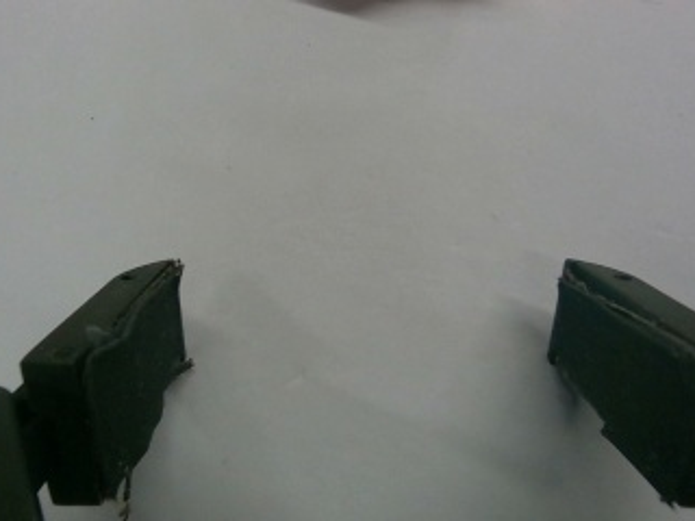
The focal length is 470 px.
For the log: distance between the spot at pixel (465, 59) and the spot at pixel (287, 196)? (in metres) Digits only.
0.075
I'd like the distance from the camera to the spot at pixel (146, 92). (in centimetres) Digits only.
13.6
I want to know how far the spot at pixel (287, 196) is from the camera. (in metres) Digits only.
0.122
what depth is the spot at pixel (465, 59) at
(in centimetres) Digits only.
14.8
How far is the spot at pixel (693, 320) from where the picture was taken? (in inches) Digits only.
2.7
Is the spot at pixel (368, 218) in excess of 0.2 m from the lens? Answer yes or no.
No
